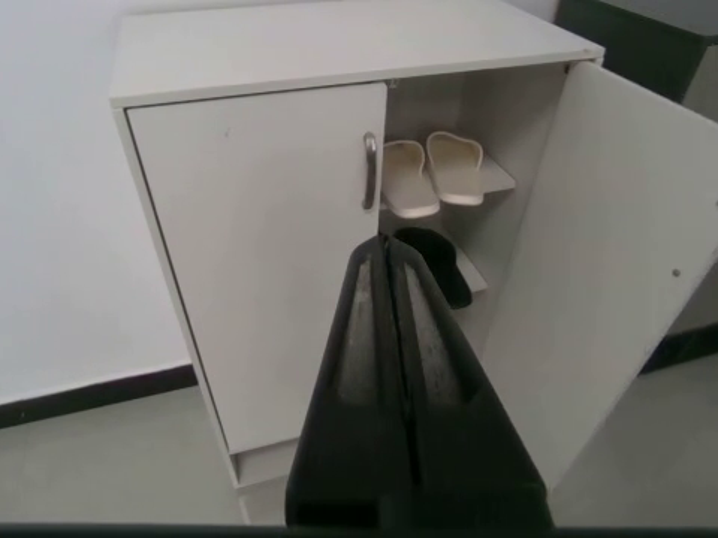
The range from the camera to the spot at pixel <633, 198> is 58.4 centimeters.
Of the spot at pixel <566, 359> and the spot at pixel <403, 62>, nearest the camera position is the spot at pixel <403, 62>.
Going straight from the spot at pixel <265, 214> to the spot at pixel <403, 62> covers 22.0 centimeters.
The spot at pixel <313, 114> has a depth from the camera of 49.7 centimeters.
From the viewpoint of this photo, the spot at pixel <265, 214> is 55.4 centimeters away.
